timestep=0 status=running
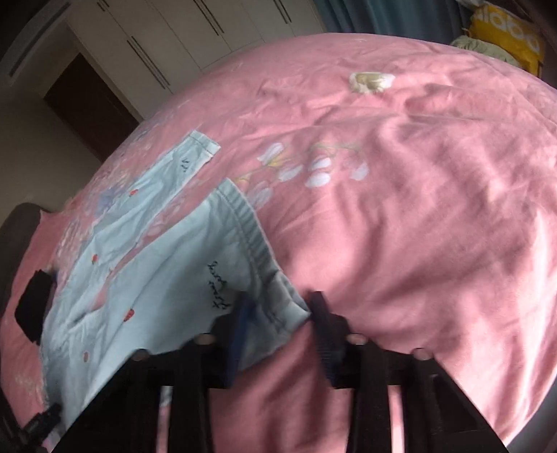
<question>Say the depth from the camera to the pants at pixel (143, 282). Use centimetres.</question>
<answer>19.1</answer>
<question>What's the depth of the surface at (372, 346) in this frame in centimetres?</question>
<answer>6.8</answer>
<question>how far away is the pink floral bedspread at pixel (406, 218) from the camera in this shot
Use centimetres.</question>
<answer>11.7</answer>
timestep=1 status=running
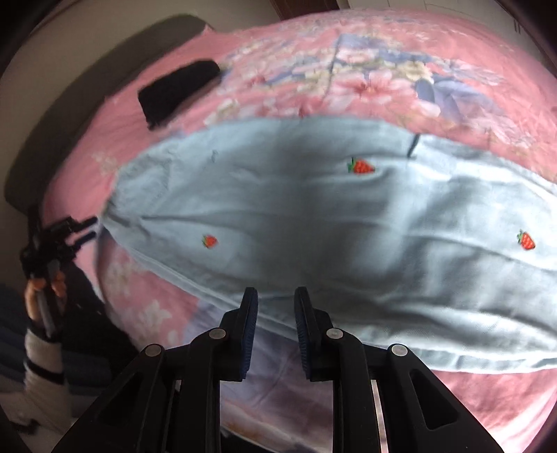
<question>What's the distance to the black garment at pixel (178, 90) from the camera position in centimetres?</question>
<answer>42.7</answer>
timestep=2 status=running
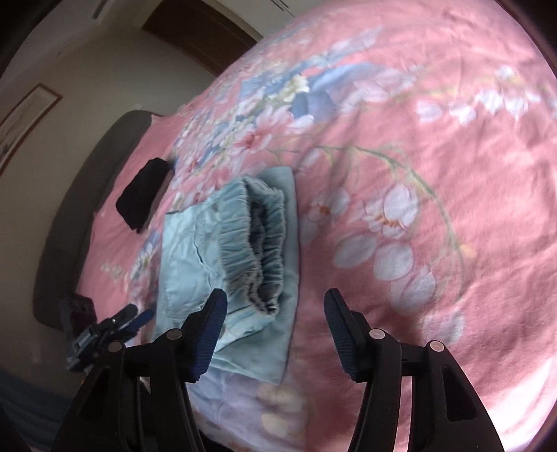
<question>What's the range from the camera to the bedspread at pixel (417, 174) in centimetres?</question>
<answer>11.2</answer>
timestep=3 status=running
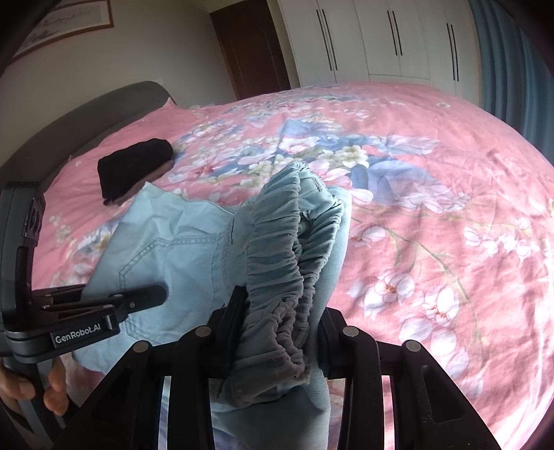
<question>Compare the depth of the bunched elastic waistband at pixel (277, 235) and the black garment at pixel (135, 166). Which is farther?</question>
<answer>black garment</answer>
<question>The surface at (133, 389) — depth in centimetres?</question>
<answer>4.2</answer>
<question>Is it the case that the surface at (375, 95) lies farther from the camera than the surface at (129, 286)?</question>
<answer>yes</answer>
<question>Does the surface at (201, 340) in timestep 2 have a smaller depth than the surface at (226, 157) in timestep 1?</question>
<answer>yes</answer>
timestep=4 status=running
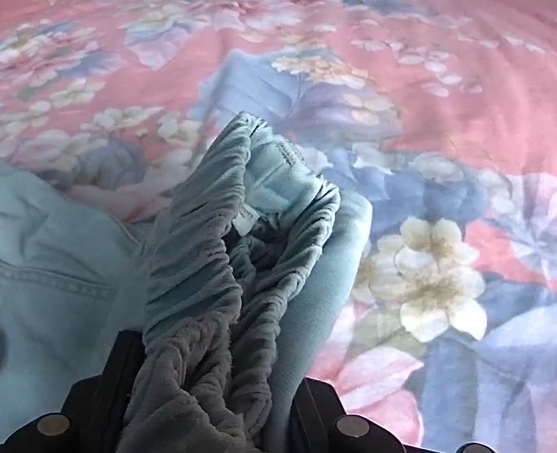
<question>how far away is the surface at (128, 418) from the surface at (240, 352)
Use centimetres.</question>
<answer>3.1</answer>
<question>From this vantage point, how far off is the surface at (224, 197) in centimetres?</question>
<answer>11.4</answer>
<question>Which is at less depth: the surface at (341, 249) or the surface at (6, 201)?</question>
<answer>surface at (341, 249)</answer>
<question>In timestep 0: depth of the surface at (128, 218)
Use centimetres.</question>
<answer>31.5</answer>
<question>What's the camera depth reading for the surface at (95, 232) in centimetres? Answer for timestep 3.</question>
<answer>38.2</answer>
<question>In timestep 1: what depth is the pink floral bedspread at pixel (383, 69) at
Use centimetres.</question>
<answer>21.1</answer>
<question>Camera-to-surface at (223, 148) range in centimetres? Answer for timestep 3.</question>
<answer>48.8</answer>
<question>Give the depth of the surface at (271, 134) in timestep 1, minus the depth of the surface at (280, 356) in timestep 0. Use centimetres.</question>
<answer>11.8</answer>
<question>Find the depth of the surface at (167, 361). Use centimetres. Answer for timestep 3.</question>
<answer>6.1</answer>
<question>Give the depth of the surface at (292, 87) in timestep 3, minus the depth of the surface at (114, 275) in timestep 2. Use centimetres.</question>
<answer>172.1</answer>
